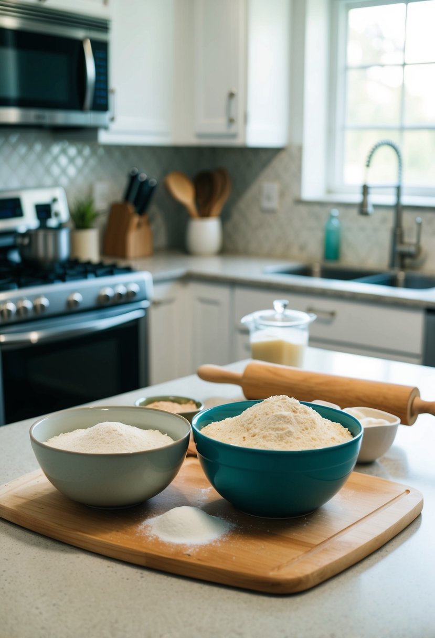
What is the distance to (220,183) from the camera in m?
3.85

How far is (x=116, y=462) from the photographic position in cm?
88

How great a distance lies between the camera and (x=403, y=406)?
1.24 m

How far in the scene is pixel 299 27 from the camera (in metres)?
3.52

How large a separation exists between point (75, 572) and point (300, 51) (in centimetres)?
317

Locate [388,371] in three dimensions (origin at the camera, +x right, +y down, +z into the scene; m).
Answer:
(0.39, 0.12, 1.69)

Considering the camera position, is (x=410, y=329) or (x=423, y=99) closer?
(x=410, y=329)

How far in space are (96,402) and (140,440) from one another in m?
0.55

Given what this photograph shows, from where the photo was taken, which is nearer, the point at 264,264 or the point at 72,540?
the point at 72,540

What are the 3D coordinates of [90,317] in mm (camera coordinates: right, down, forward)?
(-474, -5, 2740)

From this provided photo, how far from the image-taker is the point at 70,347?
2.68m

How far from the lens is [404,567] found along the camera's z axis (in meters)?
0.86

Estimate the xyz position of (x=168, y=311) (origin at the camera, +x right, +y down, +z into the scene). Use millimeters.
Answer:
(-219, -34, 3299)

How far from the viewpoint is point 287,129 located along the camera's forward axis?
143 inches

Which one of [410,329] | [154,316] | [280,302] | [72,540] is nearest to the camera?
[72,540]

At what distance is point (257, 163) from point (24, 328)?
1.79m

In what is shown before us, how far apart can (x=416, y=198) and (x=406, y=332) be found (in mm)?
970

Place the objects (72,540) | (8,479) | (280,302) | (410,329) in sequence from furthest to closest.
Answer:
(410,329) → (280,302) → (8,479) → (72,540)

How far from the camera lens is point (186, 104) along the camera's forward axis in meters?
3.56

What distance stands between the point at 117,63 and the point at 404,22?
4.31ft

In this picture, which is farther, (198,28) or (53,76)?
(198,28)

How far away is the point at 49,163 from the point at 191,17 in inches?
38.8

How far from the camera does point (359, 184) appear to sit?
3.66 metres
